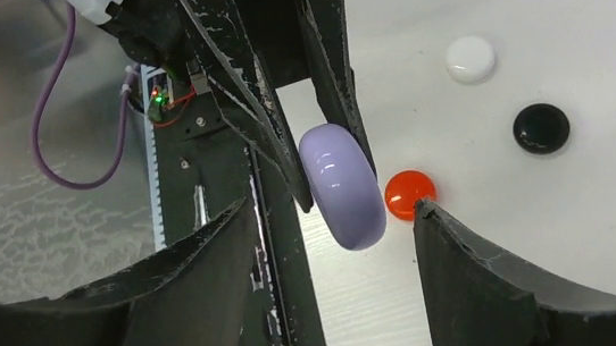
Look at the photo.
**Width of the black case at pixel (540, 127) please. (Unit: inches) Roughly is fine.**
approximately 2 inches

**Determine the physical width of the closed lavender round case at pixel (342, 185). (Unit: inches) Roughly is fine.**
approximately 1 inch

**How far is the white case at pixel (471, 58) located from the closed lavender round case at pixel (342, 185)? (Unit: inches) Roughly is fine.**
approximately 14 inches

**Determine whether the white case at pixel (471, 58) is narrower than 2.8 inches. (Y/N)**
Y

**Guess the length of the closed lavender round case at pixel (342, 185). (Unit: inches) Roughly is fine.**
approximately 2 inches

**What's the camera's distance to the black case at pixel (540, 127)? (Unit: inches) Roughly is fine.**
approximately 16 inches

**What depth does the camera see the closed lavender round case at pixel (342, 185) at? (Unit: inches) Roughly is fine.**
approximately 6 inches

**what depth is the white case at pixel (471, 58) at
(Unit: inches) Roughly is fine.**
approximately 18 inches

